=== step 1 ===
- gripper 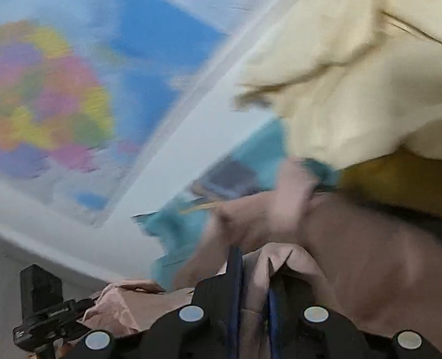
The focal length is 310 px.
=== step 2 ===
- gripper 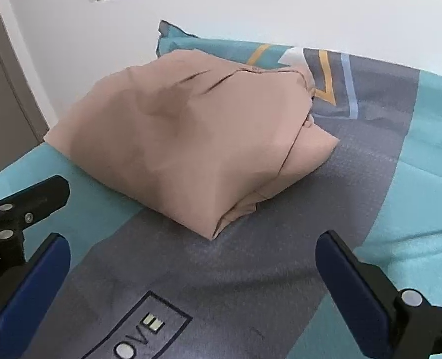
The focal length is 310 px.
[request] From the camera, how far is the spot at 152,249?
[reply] 23.3 centimeters.
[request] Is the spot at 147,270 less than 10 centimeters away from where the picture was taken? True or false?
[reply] False.
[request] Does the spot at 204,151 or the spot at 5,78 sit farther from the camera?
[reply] The spot at 5,78.
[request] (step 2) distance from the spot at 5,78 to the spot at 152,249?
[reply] 129.1 centimeters.
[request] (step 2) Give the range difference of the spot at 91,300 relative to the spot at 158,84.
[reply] -15.0 centimeters.
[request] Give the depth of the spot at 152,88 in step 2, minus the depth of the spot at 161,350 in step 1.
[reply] 28.5 centimeters.
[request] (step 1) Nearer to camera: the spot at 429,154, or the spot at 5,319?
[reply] The spot at 429,154.
